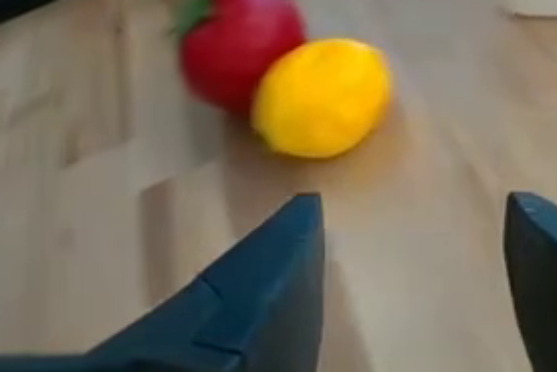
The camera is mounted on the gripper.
[request] Grasp planning: width of the yellow fruit at (323, 94)? Answer in a sentence.
[reply] The width of the yellow fruit at (323, 94) is 6.3 cm.
